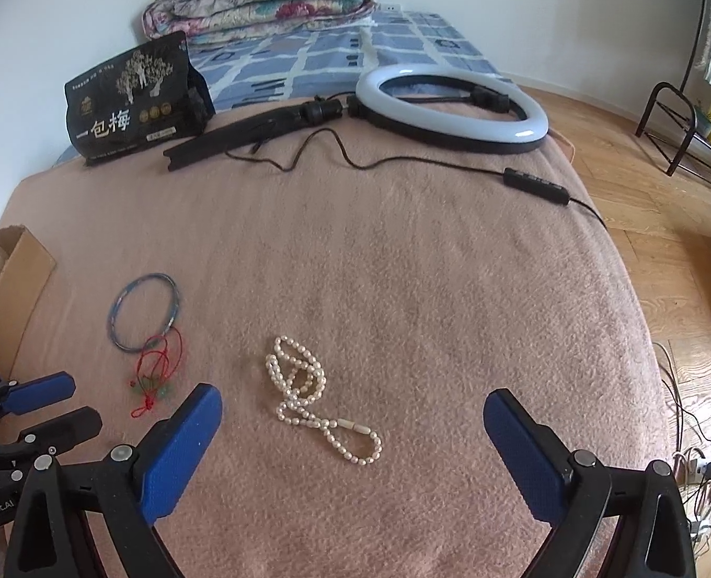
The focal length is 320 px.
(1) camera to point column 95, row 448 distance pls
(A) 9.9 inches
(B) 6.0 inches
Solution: B
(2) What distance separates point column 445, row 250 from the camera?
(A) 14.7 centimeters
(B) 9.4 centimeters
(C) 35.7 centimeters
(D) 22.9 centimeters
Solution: D
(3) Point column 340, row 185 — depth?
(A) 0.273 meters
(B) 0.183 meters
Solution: A
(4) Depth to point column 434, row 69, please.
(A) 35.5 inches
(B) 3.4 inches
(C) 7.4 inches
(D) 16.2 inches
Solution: D
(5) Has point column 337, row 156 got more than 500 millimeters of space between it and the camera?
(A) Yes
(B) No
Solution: B
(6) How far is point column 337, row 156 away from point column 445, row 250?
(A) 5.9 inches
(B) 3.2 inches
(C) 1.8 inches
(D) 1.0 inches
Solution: A
